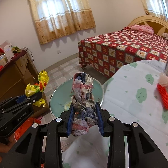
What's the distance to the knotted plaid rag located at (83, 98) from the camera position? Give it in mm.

approximately 111 mm

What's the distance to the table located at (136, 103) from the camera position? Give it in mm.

approximately 203 mm

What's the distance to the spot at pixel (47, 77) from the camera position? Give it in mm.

approximately 221 mm

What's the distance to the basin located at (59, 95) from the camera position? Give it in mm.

approximately 364 mm

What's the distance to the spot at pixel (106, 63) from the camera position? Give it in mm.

approximately 865 mm

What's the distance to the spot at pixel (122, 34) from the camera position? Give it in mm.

approximately 1085 mm

